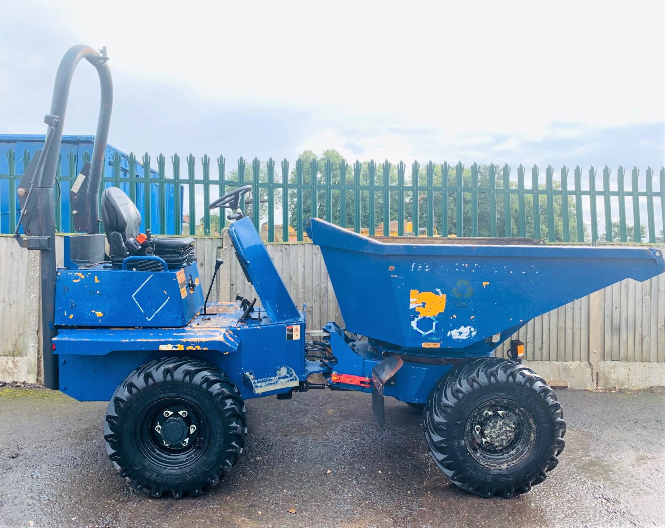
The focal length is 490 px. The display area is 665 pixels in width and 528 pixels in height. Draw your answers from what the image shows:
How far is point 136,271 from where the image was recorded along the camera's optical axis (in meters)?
3.54

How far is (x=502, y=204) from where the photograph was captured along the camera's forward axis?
250 inches

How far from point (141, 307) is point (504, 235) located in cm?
464

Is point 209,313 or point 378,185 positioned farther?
point 378,185

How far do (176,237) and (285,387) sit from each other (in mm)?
3105

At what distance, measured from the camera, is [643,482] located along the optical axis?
367 centimetres

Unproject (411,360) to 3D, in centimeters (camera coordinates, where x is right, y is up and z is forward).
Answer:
(62, -76, 379)

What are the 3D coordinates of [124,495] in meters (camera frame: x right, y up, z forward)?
(-1.44, -1.60, 3.35)

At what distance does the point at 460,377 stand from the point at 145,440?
2.27 m

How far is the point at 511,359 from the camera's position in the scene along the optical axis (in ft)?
13.0

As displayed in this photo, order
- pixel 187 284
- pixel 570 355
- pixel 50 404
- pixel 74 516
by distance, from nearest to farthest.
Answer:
pixel 74 516
pixel 187 284
pixel 50 404
pixel 570 355

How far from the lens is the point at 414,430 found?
4559 mm

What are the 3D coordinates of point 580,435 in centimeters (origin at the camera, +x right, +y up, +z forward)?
(232, -160, 454)

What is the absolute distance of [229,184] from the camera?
20.5 feet

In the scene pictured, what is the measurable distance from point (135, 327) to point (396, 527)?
2245 mm

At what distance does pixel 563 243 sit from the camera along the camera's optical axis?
6.23m

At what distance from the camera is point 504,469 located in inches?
134

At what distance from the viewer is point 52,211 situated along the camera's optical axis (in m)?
3.58

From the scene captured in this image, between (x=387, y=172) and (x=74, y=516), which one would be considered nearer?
(x=74, y=516)

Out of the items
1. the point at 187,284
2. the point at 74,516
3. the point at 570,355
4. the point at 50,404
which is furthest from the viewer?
the point at 570,355

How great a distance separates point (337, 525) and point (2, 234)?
5.59 metres

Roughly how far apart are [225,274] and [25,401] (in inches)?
101

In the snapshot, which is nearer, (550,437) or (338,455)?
(550,437)
